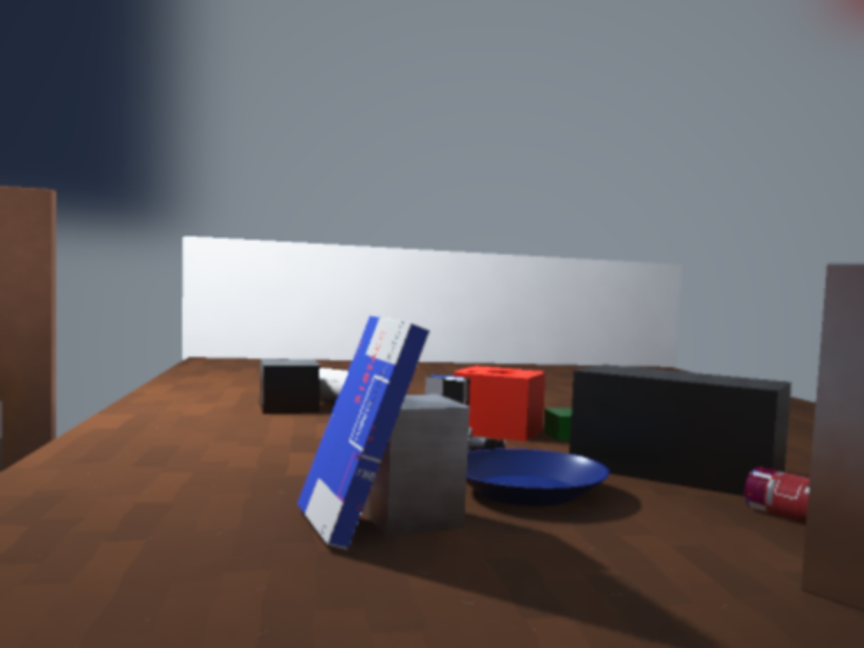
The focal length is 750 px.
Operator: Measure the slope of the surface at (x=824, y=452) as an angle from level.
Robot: Approx. 90 degrees.
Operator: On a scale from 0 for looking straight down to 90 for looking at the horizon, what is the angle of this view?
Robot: Approx. 87 degrees.
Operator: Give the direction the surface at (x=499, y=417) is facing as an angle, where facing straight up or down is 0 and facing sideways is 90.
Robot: Approx. 90 degrees.
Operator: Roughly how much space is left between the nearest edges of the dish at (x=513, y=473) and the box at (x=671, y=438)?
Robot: Approx. 0.037 m.
